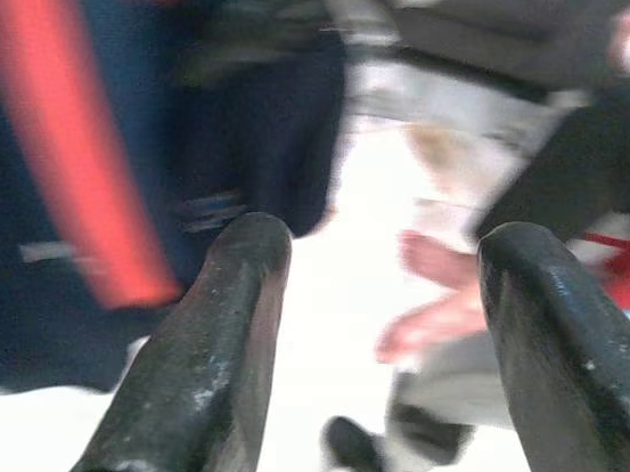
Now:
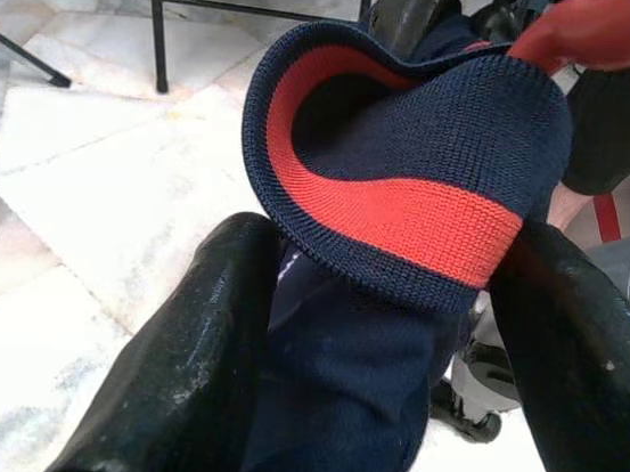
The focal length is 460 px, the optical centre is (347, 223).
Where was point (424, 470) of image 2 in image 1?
out of view
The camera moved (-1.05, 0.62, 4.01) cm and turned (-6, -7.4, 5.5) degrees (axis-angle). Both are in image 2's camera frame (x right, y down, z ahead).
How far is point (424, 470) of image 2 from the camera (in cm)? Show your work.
Same point in image 1: out of view, so can't triangulate
Estimated depth ≈ 66.3 cm
